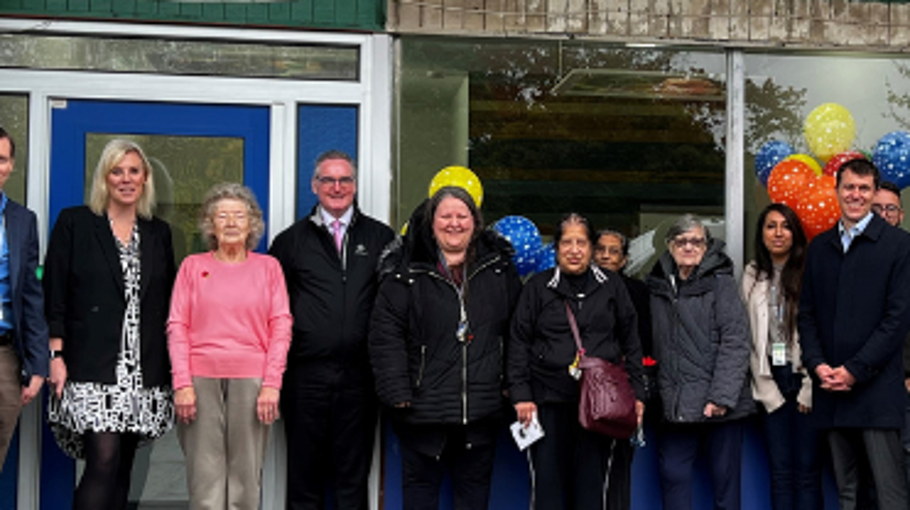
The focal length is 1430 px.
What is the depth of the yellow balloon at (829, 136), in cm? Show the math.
Edges: (824, 103), (824, 162)
Real size ≈ 32.5 cm
Size in the image = 162 - 103 = 59 px
Distance from the camera = focal length × real size / size in the image = 1430 × 32.5 / 59 = 787.7 cm
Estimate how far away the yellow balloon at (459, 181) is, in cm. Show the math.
Edges: (429, 181), (483, 193)
Real size ≈ 27.7 cm
Size in the image = √((483 - 429)² + (193 - 181)²) = 55 px
Distance from the camera = focal length × real size / size in the image = 1430 × 27.7 / 55 = 720.2 cm
